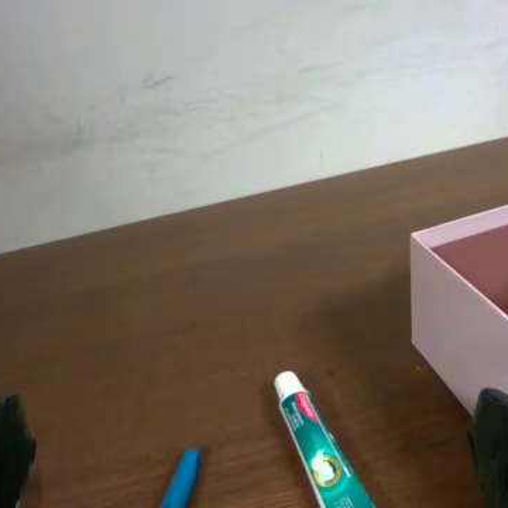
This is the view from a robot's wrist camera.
1. fingers to the toothpaste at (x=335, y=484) how far
Use cm.
16.9
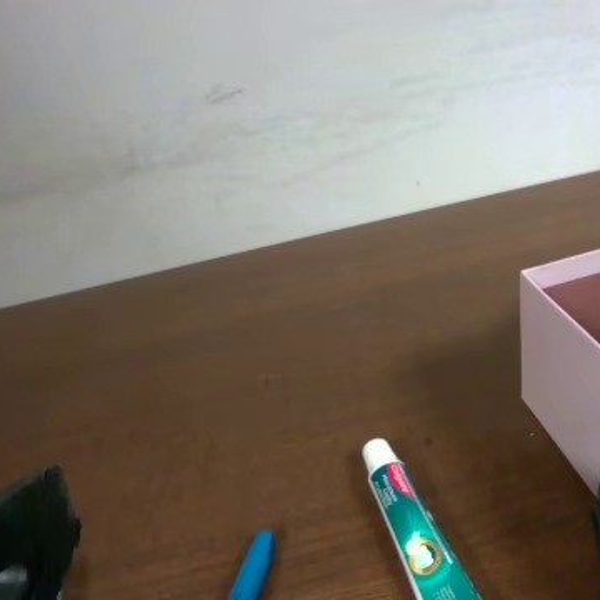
2. fingers to the toothpaste at (x=434, y=572) how far
Use cm.
16.9
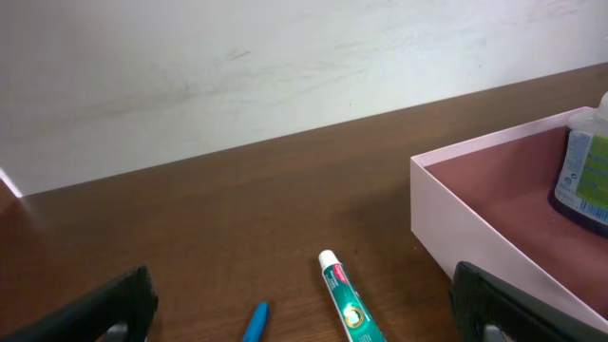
3. fingers to the toothpaste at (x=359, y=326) how far
Use cm.
16.9
